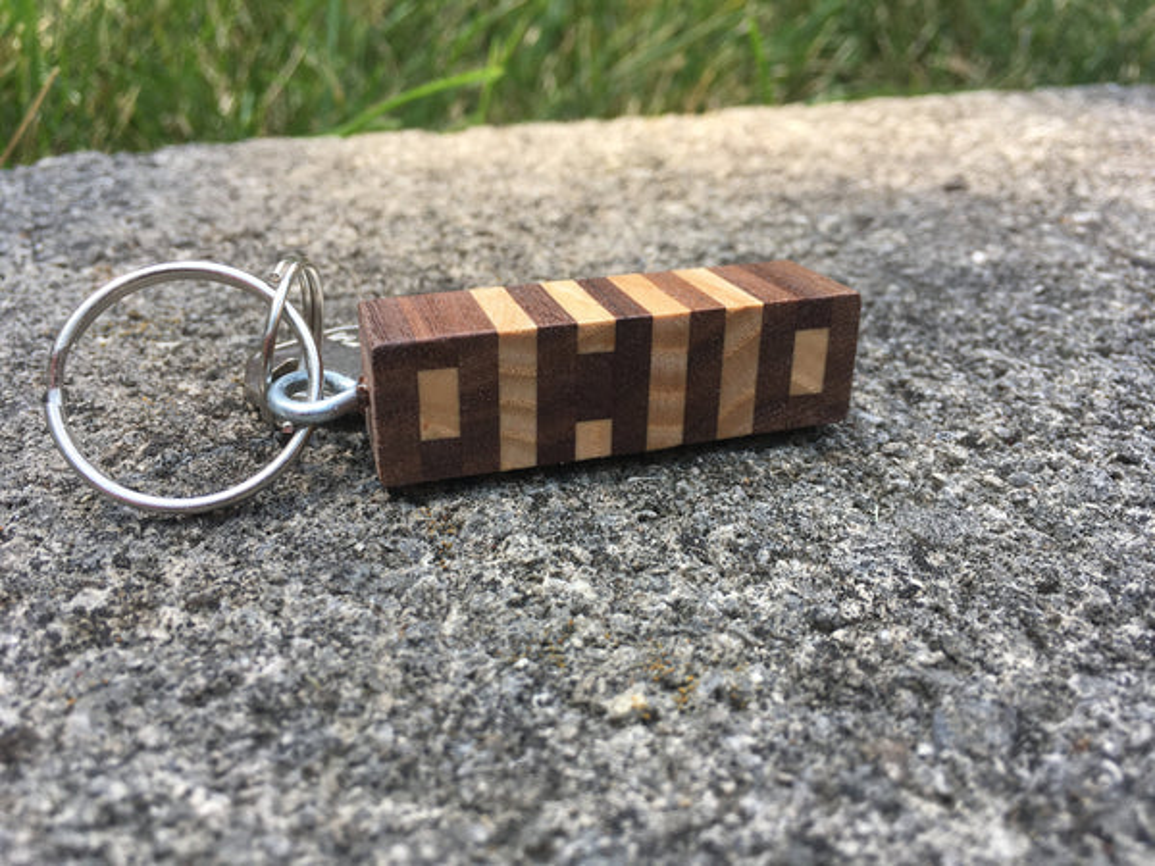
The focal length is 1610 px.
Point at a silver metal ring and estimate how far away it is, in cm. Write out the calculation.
Position in the image: (118, 295)
Endpoints: (49, 424), (312, 337)
Size in pixels = √((312 - 49)² + (424 - 337)²) = 277 px
Physical size ≈ 2.7 cm
Depth = focal length · physical size / size in pixels = 1610 · 2.7 / 277 = 15.7 cm
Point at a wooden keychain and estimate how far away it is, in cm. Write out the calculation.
Position in the image: (526, 368)
Endpoints: (47, 397), (855, 345)
Size in pixels = √((855 - 47)² + (397 - 345)²) = 810 px
Physical size ≈ 8.3 cm
Depth = focal length · physical size / size in pixels = 1610 · 8.3 / 810 = 16.5 cm
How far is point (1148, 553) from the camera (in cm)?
15.8
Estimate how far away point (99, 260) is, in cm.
21.7
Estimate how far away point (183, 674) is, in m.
0.142
